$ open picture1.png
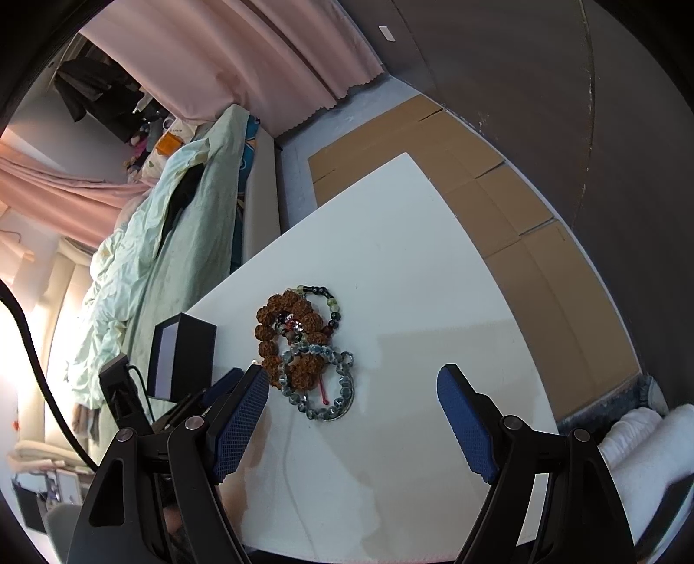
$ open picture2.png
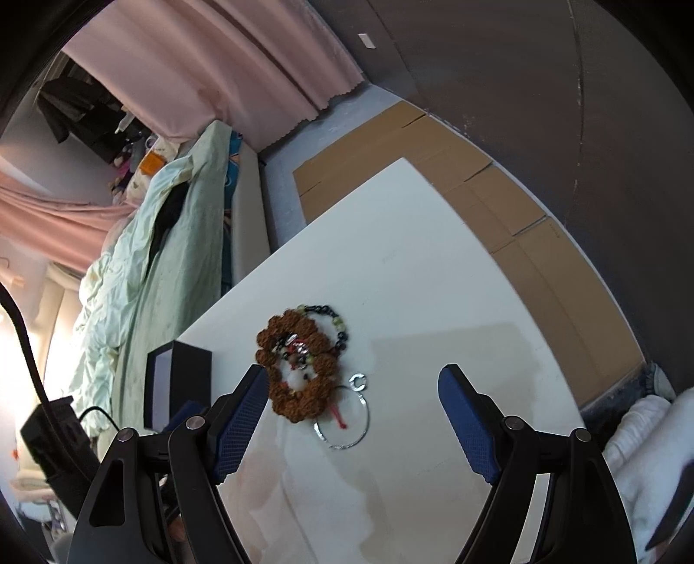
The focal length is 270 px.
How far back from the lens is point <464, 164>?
722 millimetres
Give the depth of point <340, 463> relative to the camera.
178 millimetres
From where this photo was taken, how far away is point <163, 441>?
61 millimetres
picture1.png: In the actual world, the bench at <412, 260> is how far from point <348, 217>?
95 millimetres
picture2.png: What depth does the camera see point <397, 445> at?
162 millimetres
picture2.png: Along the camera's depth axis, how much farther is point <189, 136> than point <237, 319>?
724 millimetres
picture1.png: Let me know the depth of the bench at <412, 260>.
211 millimetres
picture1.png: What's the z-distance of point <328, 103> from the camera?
1231 millimetres
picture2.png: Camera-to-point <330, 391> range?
191 millimetres
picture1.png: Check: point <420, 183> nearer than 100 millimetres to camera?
no
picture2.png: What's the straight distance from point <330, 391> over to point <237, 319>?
169 millimetres
